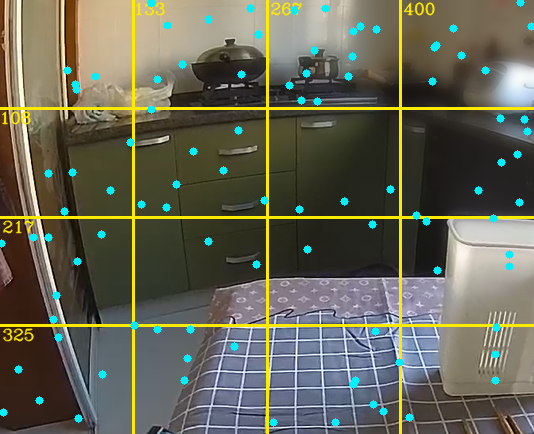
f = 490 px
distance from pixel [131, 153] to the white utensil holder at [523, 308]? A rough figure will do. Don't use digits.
one hundred fifty-nine centimetres
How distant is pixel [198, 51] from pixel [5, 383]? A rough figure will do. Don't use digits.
one hundred fifty-nine centimetres
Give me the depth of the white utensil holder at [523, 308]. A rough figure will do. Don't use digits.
thirty-six centimetres
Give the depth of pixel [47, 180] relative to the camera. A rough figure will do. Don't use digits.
one hundred forty-two centimetres
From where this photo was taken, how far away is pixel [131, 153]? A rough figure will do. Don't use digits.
one hundred seventy-four centimetres
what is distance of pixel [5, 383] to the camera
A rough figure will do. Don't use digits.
one hundred thirty-one centimetres
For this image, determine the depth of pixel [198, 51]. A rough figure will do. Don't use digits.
two hundred nineteen centimetres
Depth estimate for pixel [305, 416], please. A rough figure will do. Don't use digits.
forty centimetres
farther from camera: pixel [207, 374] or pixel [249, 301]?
pixel [249, 301]
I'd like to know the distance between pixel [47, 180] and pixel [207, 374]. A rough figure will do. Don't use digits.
one hundred seventeen centimetres
